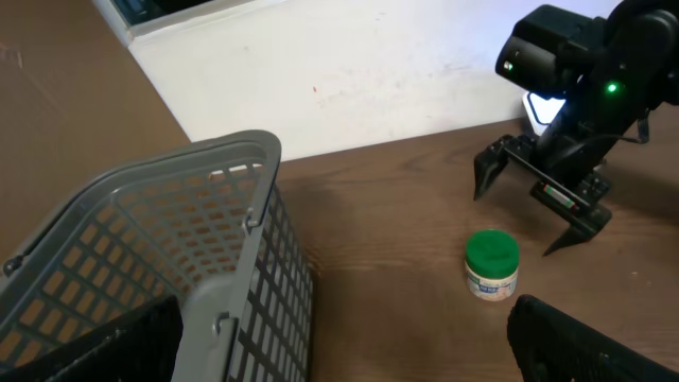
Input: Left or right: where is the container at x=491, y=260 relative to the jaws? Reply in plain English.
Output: Compared with the jaws, the container at x=491, y=260 is off to the right.
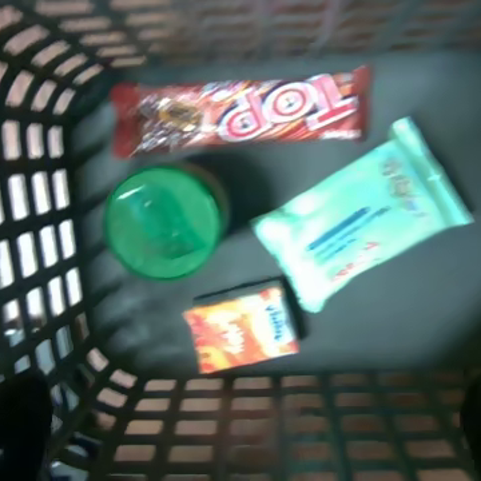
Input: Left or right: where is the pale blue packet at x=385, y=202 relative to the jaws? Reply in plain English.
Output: Compared with the jaws, the pale blue packet at x=385, y=202 is off to the right.
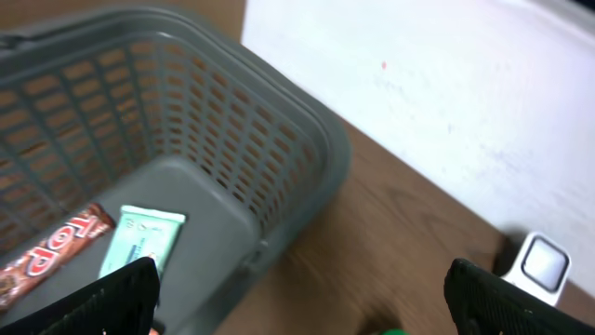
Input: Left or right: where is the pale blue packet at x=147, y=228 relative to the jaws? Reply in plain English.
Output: Compared with the jaws, the pale blue packet at x=147, y=228 is off to the left.
